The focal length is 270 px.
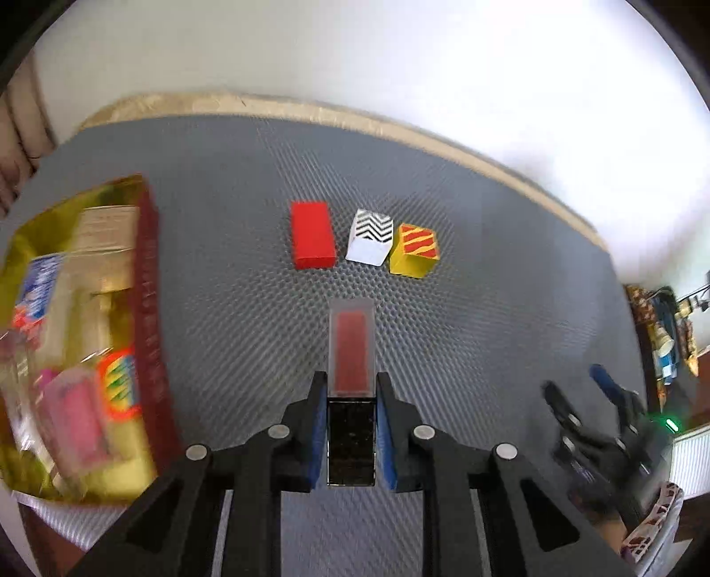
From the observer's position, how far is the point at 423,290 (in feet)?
0.704

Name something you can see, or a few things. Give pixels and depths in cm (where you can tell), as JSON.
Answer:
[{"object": "lipstick tube", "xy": [350, 345], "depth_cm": 11.3}, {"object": "dark red wall", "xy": [148, 288], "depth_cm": 15.3}, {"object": "grey mat", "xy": [230, 186], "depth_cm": 22.0}, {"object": "pink tube", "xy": [72, 421]}, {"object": "red block", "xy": [312, 235], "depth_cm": 19.4}]

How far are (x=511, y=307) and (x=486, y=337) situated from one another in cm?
5.3

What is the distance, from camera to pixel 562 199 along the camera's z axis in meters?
0.419

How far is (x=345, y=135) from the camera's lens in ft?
0.947

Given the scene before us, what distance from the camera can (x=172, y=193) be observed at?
205mm

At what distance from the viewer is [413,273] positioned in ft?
0.700

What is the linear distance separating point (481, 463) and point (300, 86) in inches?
18.12

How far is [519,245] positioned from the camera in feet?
0.914

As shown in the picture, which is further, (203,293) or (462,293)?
(462,293)

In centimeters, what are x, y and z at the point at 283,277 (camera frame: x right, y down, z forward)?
(-4.8, -2.1, 19.3)

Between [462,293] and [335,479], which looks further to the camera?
[462,293]

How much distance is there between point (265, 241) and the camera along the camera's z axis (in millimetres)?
203

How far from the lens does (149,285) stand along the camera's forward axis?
0.509ft

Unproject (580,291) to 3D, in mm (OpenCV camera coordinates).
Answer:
(326, -21, 284)

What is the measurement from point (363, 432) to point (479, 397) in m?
0.130

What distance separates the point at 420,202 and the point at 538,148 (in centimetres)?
31.7

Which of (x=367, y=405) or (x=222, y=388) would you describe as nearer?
(x=367, y=405)
